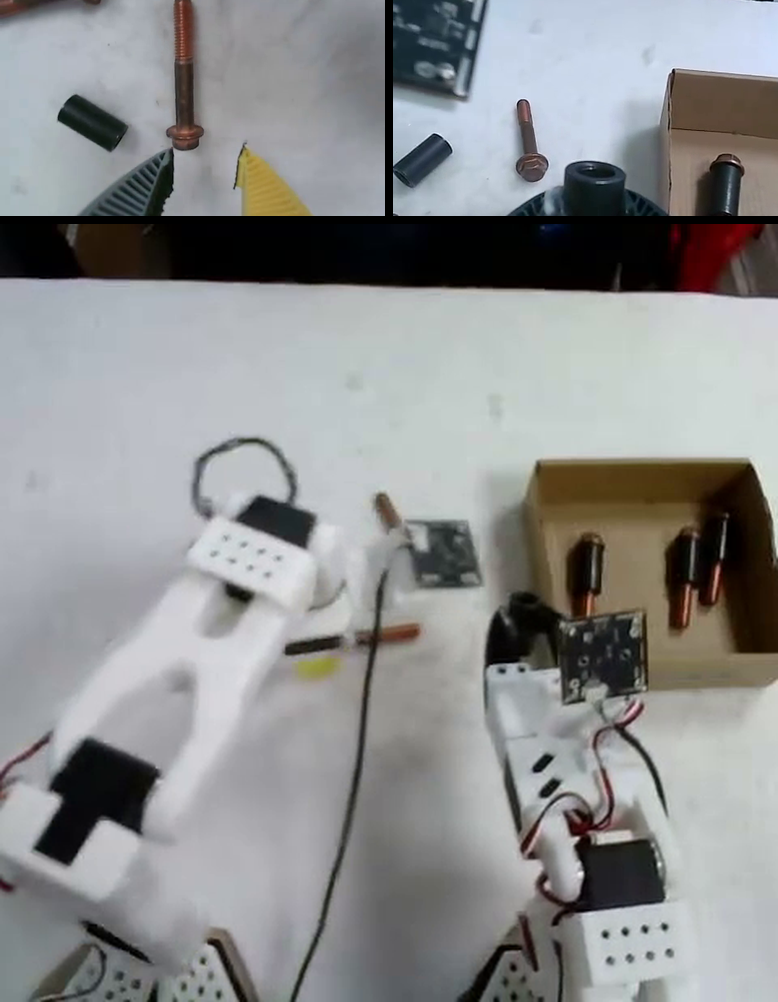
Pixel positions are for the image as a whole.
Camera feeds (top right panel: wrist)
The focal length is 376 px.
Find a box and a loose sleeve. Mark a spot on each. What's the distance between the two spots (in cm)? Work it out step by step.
Box: pixel (731, 102), depth ≈ 24.6 cm
Loose sleeve: pixel (423, 157), depth ≈ 24.0 cm
Difference across the image ≈ 20.1 cm
Depth difference = 24.6 - 24.0 = 0.6 cm
Total distance = sqrt(difference across the image^2 + depth difference^2) = sqrt(20.1^2 + 0.6^2) = 20.1 cm
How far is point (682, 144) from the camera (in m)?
0.261
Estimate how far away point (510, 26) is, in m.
0.383
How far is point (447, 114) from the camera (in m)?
0.292
